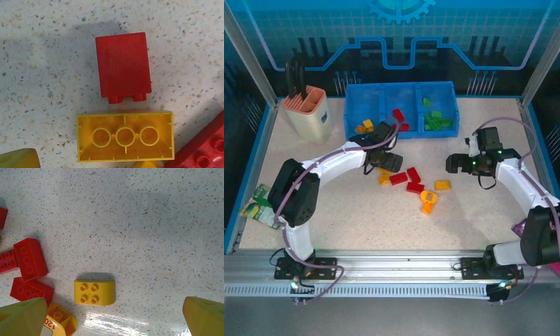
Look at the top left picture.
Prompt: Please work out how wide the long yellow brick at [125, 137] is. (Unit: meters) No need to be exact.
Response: Somewhere near 0.03m.

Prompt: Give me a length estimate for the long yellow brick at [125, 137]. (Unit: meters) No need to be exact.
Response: Approximately 0.06m.

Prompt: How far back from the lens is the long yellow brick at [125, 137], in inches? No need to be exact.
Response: Somewhere near 6in.

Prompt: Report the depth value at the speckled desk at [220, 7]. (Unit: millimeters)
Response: 168mm.

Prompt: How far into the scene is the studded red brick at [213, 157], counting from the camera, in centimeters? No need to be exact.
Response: About 15cm from the camera.

